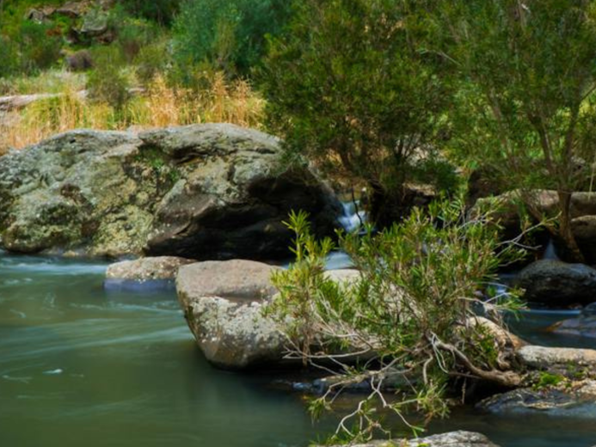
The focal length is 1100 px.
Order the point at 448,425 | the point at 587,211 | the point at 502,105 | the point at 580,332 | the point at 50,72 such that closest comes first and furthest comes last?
the point at 448,425 → the point at 580,332 → the point at 502,105 → the point at 587,211 → the point at 50,72

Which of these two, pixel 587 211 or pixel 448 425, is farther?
pixel 587 211

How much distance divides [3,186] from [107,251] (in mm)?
1984

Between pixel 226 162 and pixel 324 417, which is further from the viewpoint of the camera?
pixel 226 162

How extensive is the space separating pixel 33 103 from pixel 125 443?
1381 cm

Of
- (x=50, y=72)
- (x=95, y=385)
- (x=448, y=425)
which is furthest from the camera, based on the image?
(x=50, y=72)

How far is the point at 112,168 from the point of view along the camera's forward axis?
13.5 m

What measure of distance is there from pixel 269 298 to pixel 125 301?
2.62m

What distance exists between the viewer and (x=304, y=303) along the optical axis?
18.7 ft

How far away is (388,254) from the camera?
5.75 m

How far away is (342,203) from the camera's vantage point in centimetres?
1350

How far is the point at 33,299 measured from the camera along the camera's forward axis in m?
10.0

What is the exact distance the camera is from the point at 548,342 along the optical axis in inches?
312

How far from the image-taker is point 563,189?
9.62 metres

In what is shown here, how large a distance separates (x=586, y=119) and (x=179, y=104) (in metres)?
9.18

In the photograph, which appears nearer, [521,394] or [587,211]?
[521,394]

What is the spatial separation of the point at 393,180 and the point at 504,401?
18.1 ft

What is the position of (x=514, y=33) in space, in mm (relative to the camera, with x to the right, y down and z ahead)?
(1848, -1624, 9353)

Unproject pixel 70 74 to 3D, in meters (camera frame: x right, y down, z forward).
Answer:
(-5.20, -3.42, 25.08)

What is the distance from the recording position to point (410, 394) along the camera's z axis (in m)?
6.21

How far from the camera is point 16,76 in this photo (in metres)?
25.5

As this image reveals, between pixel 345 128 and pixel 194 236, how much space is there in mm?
2096

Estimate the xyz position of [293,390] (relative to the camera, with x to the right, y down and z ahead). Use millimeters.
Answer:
(-26, 1002, 6566)
